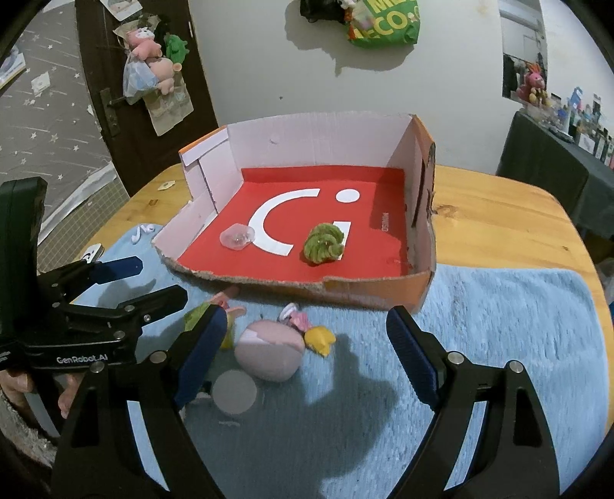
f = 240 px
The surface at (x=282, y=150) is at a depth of 33.4 cm.
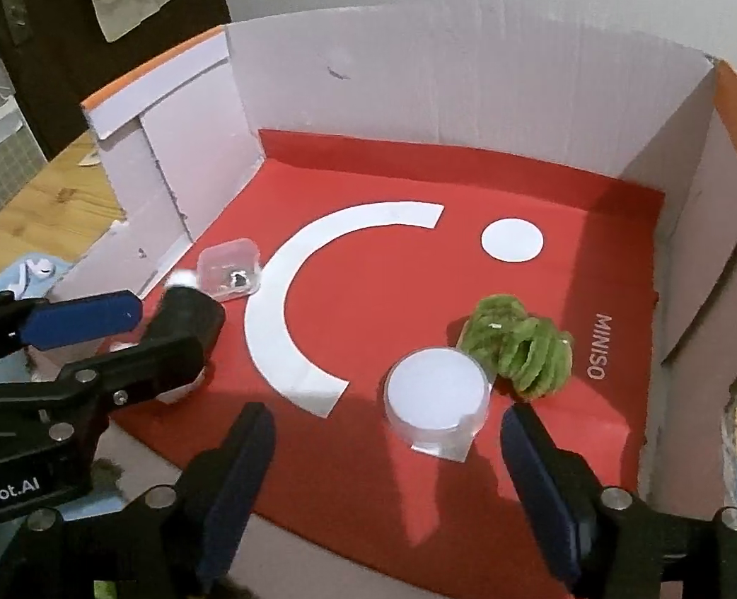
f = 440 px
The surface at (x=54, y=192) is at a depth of 38.3 cm.
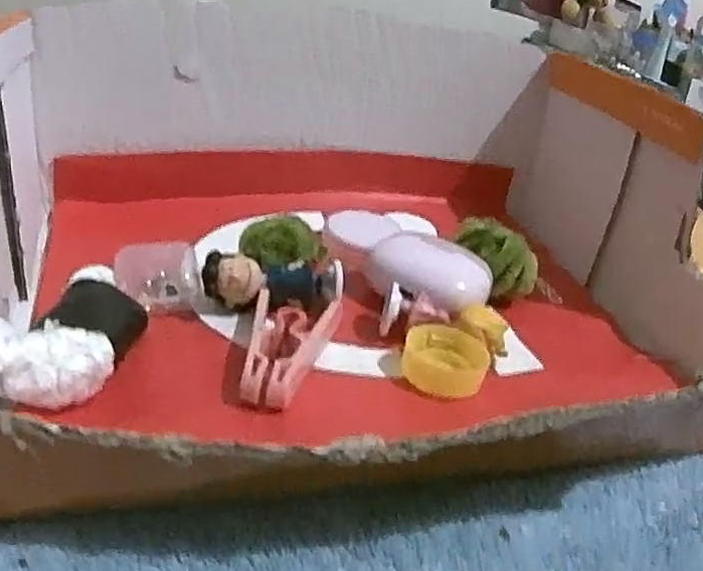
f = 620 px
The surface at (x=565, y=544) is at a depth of 16.8 cm.
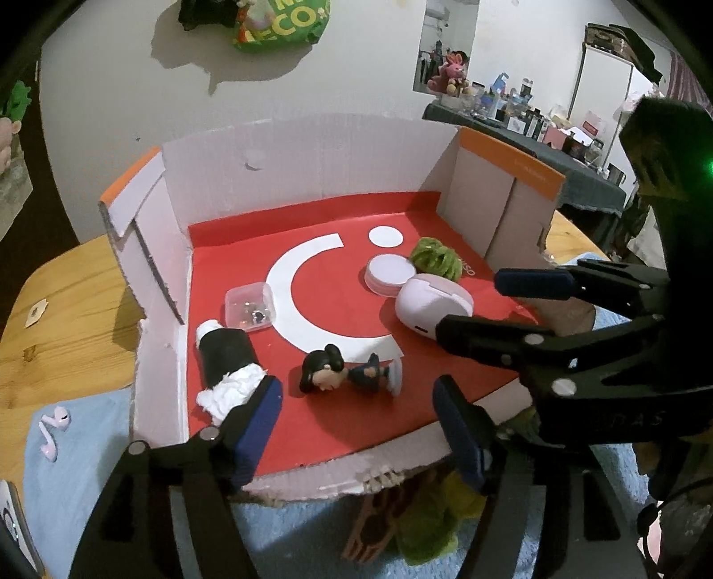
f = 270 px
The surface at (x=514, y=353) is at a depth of 8.7 cm.
